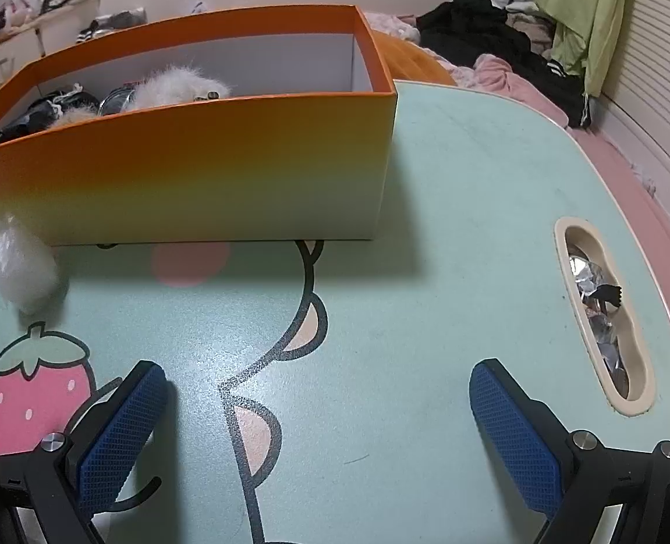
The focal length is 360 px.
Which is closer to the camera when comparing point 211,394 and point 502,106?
point 211,394

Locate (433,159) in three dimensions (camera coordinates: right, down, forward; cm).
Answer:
(5.5, -6.1, 18.6)

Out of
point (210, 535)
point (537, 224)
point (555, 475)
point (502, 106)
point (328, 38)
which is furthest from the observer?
point (502, 106)

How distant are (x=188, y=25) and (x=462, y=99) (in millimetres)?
198

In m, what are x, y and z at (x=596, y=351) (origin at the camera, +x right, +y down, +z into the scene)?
(0.110, 0.034, 0.119)

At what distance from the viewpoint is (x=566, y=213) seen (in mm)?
166

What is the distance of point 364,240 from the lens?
15.2 cm

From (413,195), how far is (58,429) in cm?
18.6

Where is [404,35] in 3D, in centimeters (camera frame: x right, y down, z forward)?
(19.6, -63.5, 80.2)

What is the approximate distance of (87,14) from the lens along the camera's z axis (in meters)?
0.912

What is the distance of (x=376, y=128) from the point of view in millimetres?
105

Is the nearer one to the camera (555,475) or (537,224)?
(555,475)

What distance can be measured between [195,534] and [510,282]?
5.92 inches

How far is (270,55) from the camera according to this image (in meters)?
0.195

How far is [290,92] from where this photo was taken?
21.6 centimetres

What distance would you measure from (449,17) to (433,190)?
1.152 m

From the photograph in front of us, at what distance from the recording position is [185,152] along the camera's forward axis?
4.25 inches

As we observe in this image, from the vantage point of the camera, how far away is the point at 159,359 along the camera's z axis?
11.7cm

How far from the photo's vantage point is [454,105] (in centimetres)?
22.6

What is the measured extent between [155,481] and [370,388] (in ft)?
0.258

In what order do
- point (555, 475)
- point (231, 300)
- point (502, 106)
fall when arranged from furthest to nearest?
point (502, 106) > point (231, 300) > point (555, 475)

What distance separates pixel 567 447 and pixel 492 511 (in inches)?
1.79
